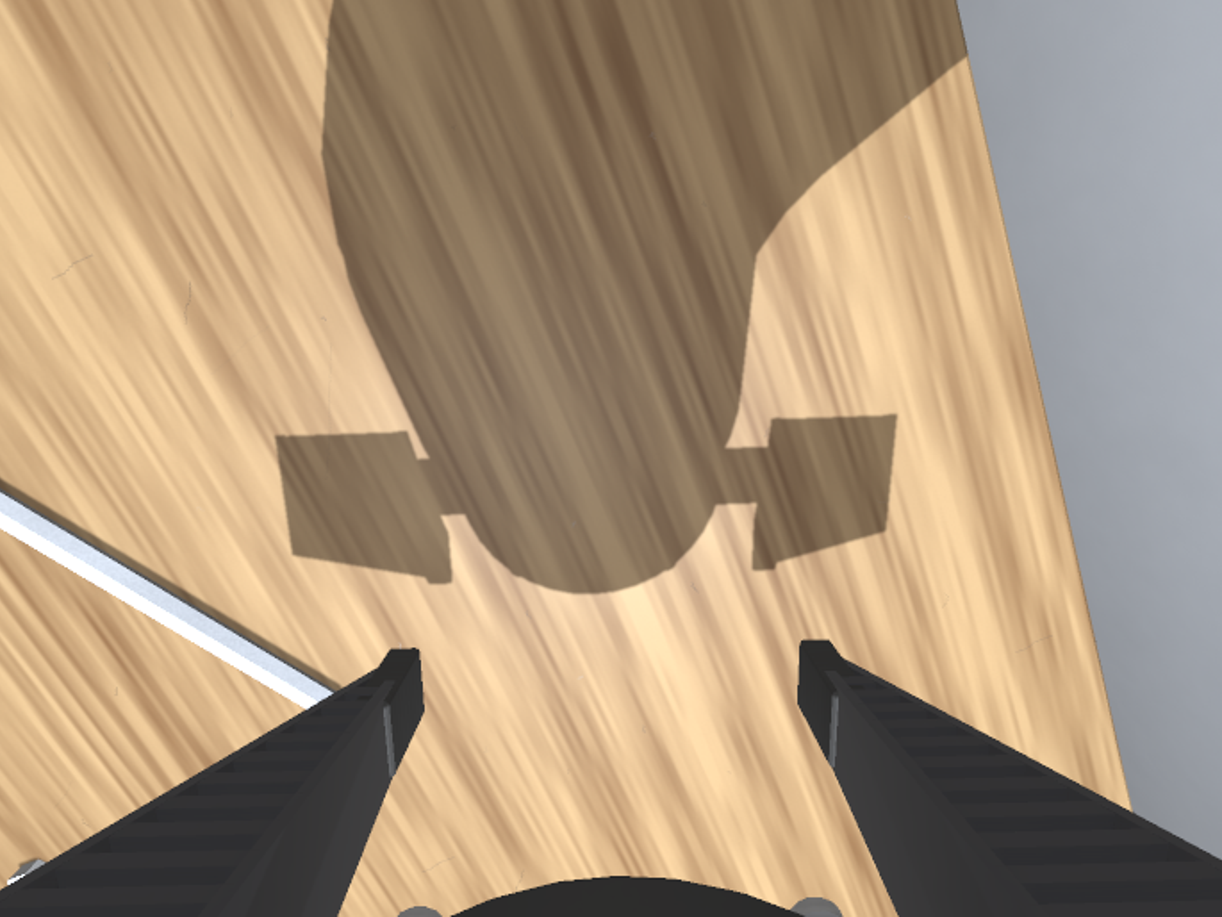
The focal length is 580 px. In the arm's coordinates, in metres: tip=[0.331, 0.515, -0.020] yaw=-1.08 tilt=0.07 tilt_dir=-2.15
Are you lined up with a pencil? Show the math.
Pencil: pixel (140, 591)
Where the gripper would land: (603, 577)
Offset right in the picture ≈ -0.121 m
Offset up in the picture ≈ 0.005 m (measured parallel to the ground, though from here the point appears below the landing spot)
Picture right, in the arm's axes = (cos(yaw), sin(yaw)) = (cos(-1.08), sin(-1.08)) = (0.471, -0.882)
Picture up, in the arm's axes = (-sin(yaw), cos(yaw)) = (0.882, 0.471)
Move = offset right × picture right + offset up × picture up = -0.121 × (0.471, -0.882) + 0.005 × (0.882, 0.471) = (-0.053, 0.109) m
Target = tip + move = (0.331, 0.515) + (-0.053, 0.109) = (0.278, 0.624) m
Distance to move = √((-0.053)² + 0.109²) = 0.121 m
Lined up (within 0.02 m)? 0.121 ≥ 0.02, so no
